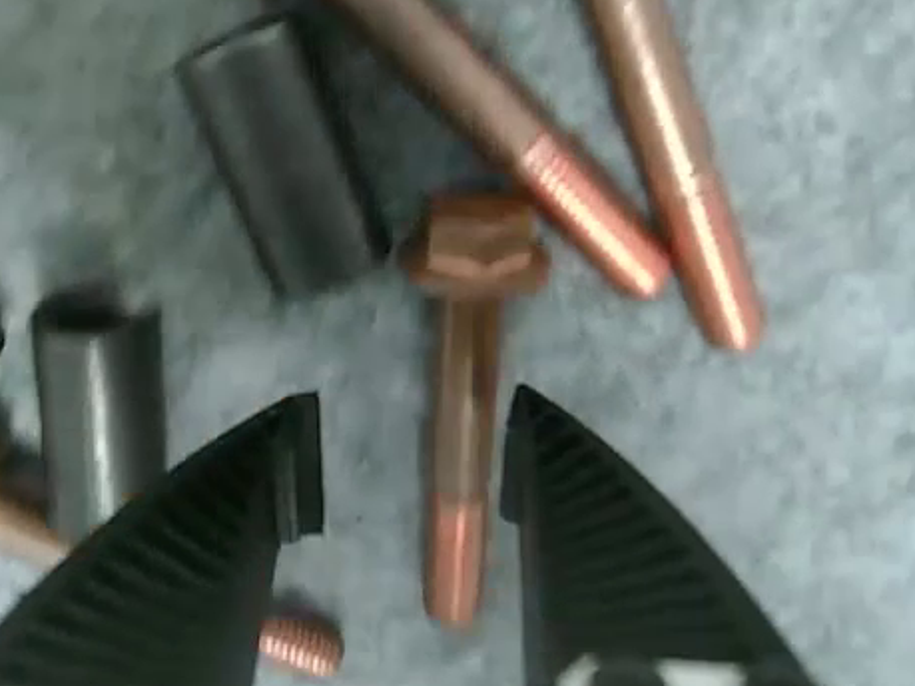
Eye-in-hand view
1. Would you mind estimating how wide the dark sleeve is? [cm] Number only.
1.7
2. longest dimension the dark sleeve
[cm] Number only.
3.5
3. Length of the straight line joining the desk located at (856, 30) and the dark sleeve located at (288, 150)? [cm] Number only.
7.9
